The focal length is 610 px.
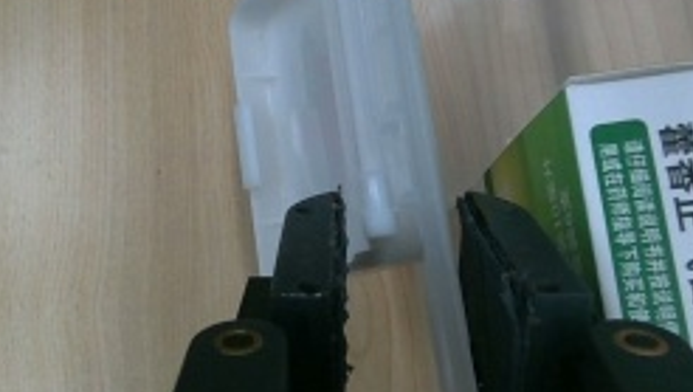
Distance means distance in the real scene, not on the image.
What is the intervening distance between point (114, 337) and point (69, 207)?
4.4 centimetres

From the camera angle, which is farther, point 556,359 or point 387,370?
point 387,370

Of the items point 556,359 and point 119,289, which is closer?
point 556,359

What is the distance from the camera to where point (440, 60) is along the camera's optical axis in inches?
7.82

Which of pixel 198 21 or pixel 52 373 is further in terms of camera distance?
pixel 198 21

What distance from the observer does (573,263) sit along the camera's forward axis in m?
0.09

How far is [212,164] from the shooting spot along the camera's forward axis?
19.4cm

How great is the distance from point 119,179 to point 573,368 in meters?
0.16

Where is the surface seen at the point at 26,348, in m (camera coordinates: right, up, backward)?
(-0.097, -0.046, -0.185)

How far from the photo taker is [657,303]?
9.1 centimetres

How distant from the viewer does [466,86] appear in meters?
0.20

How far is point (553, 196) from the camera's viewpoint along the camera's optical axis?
8.9 centimetres

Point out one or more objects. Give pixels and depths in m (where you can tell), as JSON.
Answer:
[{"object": "white latch", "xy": [345, 80]}, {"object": "green-and-white medicine box", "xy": [666, 218], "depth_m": 0.092}]

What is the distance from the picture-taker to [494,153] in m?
0.19

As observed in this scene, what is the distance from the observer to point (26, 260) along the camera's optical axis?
0.19m

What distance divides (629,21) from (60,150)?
18.9 centimetres

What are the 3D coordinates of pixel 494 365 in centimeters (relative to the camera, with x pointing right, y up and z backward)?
(2.0, -2.3, -8.2)

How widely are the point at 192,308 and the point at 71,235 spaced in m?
0.04
